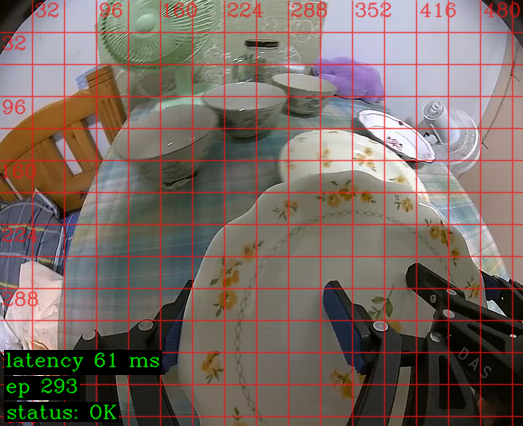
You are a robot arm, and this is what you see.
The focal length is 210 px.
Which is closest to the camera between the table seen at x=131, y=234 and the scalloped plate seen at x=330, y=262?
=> scalloped plate
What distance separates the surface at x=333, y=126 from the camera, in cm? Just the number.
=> 36.5
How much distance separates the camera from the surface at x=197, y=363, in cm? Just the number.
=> 7.3
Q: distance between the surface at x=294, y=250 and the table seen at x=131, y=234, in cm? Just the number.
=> 18.2
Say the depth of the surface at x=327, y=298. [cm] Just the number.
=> 11.1
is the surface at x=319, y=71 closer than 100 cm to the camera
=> yes
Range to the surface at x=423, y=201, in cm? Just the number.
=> 12.9
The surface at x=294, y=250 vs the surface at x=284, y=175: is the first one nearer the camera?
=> yes
